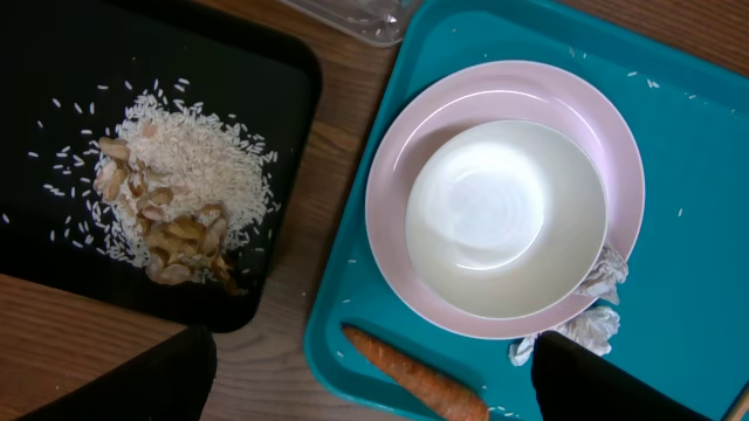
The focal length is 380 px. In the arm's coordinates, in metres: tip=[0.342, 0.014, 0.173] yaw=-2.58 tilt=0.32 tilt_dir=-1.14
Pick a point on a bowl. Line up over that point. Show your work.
Bowl: pixel (506, 208)
Where the gripper would land: (364, 229)
Error right in the picture: about 0.099 m
Error up in the picture: about 0.013 m
Picture right, in the arm's axes = (cos(yaw), sin(yaw)) = (cos(-2.58), sin(-2.58)) = (-0.846, -0.533)
Picture up, in the arm's axes = (-sin(yaw), cos(yaw)) = (0.533, -0.846)
Move = error right * picture right + error up * picture up = 0.099 * (-0.846, -0.533) + 0.013 * (0.533, -0.846) = (-0.077, -0.064) m
Target = tip + move = (0.342, 0.014) + (-0.077, -0.064) = (0.265, -0.050) m
Length of the move = sqrt((-0.077)^2 + (-0.064)^2) = 0.100 m
Lined up already (within 0.02 m)? 0.100 >= 0.02, so no
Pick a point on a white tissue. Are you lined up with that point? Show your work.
White tissue: pixel (591, 328)
Where the gripper would land: (364, 229)
Error right in the picture: about 0.156 m
Error up in the picture: about -0.066 m
Picture right, in the arm's axes = (cos(yaw), sin(yaw)) = (cos(-2.58), sin(-2.58)) = (-0.846, -0.533)
Picture up, in the arm's axes = (-sin(yaw), cos(yaw)) = (0.533, -0.846)
Move = error right * picture right + error up * picture up = 0.156 * (-0.846, -0.533) + (-0.066) * (0.533, -0.846) = (-0.167, -0.027) m
Target = tip + move = (0.342, 0.014) + (-0.167, -0.027) = (0.175, -0.013) m
Length of the move = sqrt((-0.167)^2 + (-0.027)^2) = 0.169 m
Lined up (within 0.02 m)? 0.169 >= 0.02, so no
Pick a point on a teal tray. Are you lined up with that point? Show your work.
Teal tray: pixel (680, 343)
Where the gripper would land: (364, 229)
Error right in the picture: about 0.247 m
Error up in the picture: about -0.092 m
Picture right, in the arm's axes = (cos(yaw), sin(yaw)) = (cos(-2.58), sin(-2.58)) = (-0.846, -0.533)
Picture up, in the arm's axes = (-sin(yaw), cos(yaw)) = (0.533, -0.846)
Move = error right * picture right + error up * picture up = 0.247 * (-0.846, -0.533) + (-0.092) * (0.533, -0.846) = (-0.258, -0.054) m
Target = tip + move = (0.342, 0.014) + (-0.258, -0.054) = (0.084, -0.040) m
Length of the move = sqrt((-0.258)^2 + (-0.054)^2) = 0.264 m
Lined up (within 0.02 m)? 0.264 >= 0.02, so no
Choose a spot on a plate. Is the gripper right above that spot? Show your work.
Plate: pixel (513, 89)
Where the gripper would land: (364, 229)
Error right in the picture: about 0.096 m
Error up in the picture: about 0.092 m
Picture right, in the arm's axes = (cos(yaw), sin(yaw)) = (cos(-2.58), sin(-2.58)) = (-0.846, -0.533)
Picture up, in the arm's axes = (-sin(yaw), cos(yaw)) = (0.533, -0.846)
Move = error right * picture right + error up * picture up = 0.096 * (-0.846, -0.533) + 0.092 * (0.533, -0.846) = (-0.032, -0.129) m
Target = tip + move = (0.342, 0.014) + (-0.032, -0.129) = (0.310, -0.115) m
Length of the move = sqrt((-0.032)^2 + (-0.129)^2) = 0.133 m
Lined up (within 0.02 m)? 0.133 >= 0.02, so no
